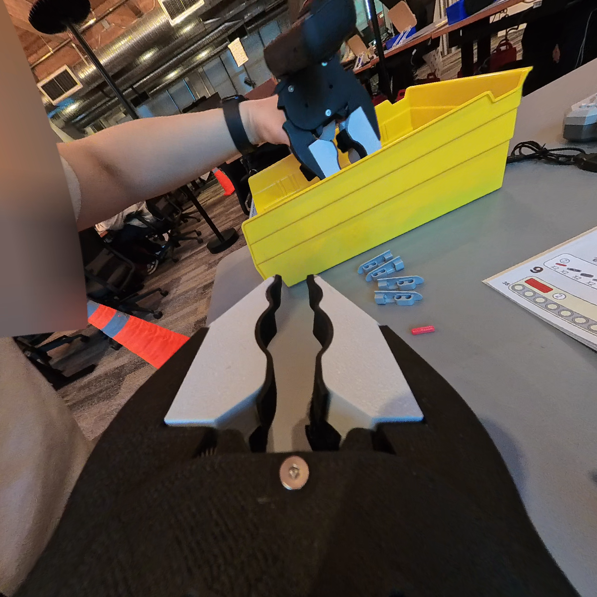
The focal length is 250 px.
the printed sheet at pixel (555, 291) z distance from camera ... 6.7 inches
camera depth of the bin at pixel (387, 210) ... 10.6 inches
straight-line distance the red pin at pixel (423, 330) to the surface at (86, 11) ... 119.8 inches
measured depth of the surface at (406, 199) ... 10.4 inches
